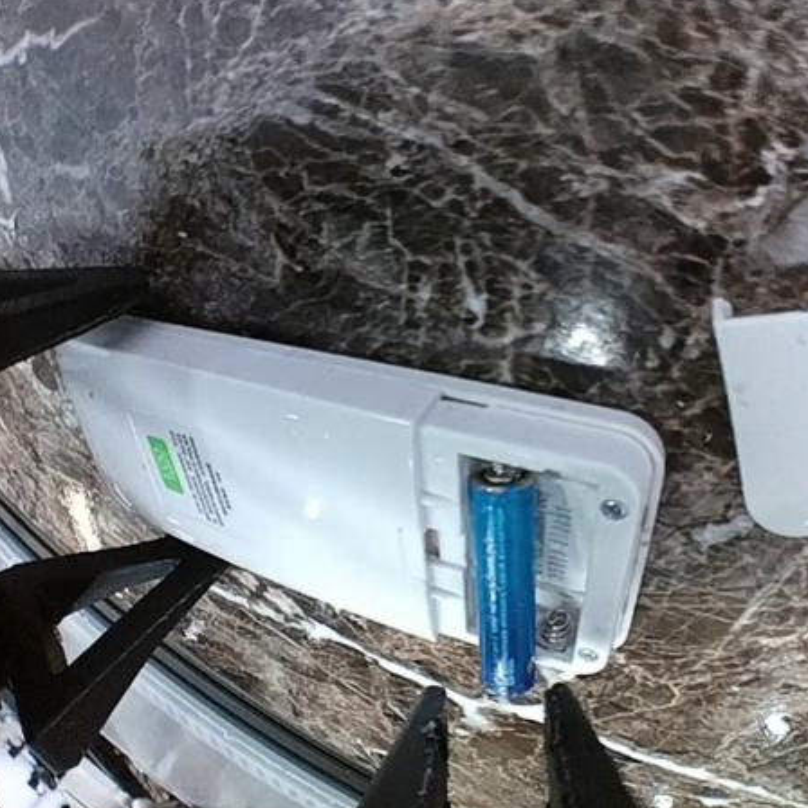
What forward distance along the tool axis separates the fingertips from the blue battery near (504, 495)? -> approx. 0.015 meters
What left-right and up-down translation of the end effector aligns it with the blue battery, leaving depth alone? -> right by 0.001 meters, then up by 0.034 meters
